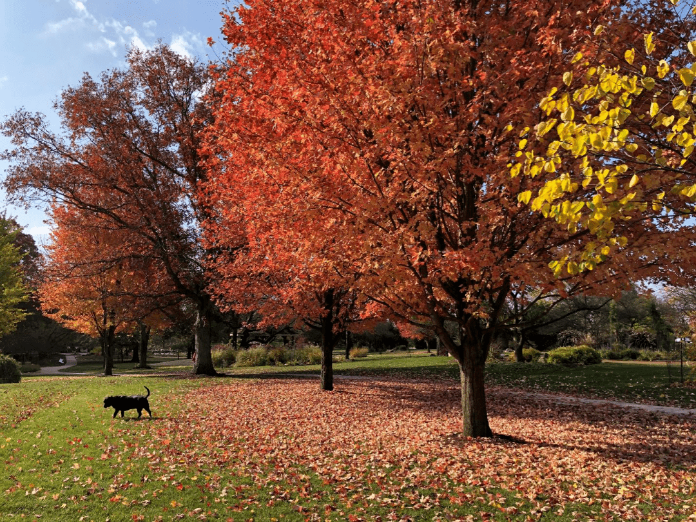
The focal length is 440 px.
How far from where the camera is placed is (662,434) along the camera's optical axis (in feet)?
28.2

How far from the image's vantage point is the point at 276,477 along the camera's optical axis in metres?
6.12

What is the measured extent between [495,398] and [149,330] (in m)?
27.8

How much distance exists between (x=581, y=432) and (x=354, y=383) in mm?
9647

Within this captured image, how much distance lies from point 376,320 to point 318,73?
10659 mm

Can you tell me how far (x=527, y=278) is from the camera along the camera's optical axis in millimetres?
5871

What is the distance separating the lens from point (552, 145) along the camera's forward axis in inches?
109

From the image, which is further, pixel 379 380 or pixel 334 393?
pixel 379 380

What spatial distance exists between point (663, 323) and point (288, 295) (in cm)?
2775

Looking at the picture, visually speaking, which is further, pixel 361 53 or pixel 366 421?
pixel 366 421

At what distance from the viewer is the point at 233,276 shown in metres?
16.4

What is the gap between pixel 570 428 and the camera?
923cm

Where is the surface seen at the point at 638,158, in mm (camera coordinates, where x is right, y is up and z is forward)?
(2085, 732, 3139)

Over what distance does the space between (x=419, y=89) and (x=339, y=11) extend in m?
2.07

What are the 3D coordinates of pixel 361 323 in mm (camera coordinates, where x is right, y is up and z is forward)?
(537, -2409, 16969)

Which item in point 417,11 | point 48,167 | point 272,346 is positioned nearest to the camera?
point 417,11

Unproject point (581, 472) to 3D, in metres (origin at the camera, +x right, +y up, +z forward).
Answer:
(3.30, -2.98, 6.18)

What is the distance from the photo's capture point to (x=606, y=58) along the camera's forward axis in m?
5.28

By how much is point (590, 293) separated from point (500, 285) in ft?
4.47

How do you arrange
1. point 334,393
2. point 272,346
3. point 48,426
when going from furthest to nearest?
point 272,346 > point 334,393 > point 48,426

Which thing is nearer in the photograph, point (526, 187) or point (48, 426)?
point (526, 187)

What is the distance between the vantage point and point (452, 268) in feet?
20.4

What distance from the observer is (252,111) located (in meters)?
8.24
